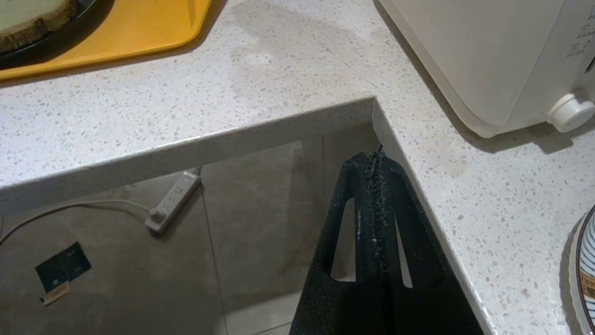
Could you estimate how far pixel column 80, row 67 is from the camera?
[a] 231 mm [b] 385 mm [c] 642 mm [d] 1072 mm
[b]
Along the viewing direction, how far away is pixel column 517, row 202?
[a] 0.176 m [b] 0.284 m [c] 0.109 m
[b]
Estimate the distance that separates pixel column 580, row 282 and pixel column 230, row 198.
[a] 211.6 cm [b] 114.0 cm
[b]
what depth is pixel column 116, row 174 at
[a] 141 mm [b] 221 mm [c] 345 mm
[c]
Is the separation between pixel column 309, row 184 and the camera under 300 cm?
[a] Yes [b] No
[a]
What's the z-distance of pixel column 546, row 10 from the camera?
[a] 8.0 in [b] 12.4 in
[a]
